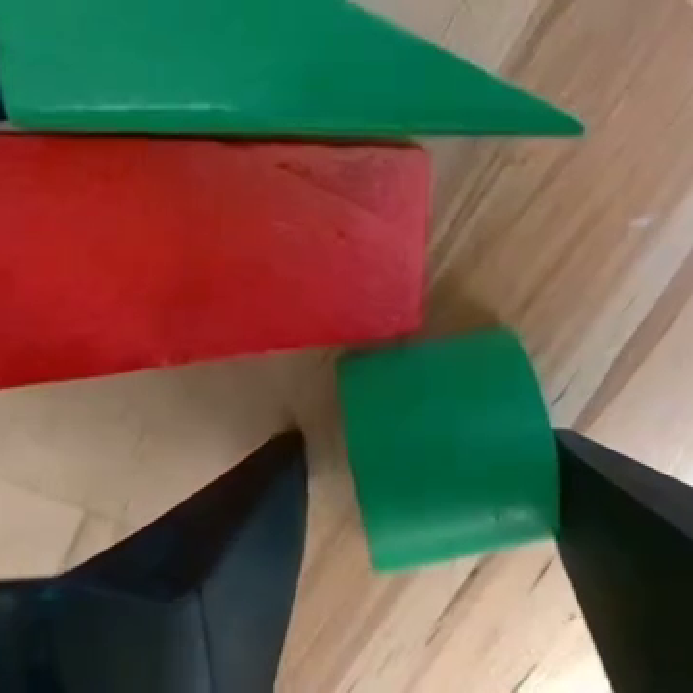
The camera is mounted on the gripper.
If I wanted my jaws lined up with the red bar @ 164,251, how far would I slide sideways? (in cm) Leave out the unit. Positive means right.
-3.6
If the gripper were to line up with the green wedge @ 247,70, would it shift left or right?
left
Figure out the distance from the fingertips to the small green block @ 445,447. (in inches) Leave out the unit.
0.8
